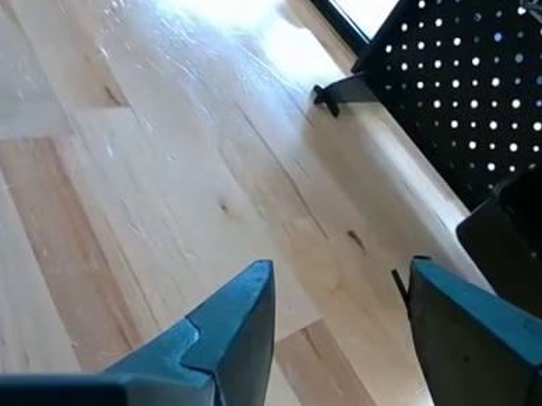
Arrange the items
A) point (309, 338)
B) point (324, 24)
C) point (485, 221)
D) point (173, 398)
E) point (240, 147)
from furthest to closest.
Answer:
point (324, 24)
point (240, 147)
point (485, 221)
point (309, 338)
point (173, 398)

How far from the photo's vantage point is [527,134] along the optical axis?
34.3 centimetres

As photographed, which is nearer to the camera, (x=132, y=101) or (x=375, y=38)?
(x=132, y=101)

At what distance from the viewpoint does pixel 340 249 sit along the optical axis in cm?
31.7

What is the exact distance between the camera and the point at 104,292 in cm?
22.2

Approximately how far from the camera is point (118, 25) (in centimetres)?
35.5

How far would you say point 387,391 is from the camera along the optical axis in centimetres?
26.1

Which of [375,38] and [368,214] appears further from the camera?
[375,38]

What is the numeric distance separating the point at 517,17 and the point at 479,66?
45 millimetres

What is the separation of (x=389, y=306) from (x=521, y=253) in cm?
9.1

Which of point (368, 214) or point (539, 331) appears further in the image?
point (368, 214)

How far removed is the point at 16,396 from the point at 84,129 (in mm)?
265

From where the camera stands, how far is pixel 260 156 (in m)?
0.339

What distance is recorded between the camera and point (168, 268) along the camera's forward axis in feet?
0.807

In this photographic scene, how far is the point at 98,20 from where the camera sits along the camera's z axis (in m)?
0.348

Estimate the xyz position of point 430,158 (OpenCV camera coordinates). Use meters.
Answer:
(0.151, -0.042, 0.416)

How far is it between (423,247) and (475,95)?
0.136m

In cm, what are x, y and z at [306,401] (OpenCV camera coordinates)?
(1.9, 10.3, 23.4)

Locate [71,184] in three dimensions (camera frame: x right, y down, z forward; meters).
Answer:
(-0.106, -0.010, 0.251)

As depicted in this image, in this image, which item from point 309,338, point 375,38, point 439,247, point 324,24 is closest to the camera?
point 309,338

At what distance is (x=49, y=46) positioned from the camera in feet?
1.010

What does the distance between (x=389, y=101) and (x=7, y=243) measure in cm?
34.4

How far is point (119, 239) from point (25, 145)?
7.3 cm
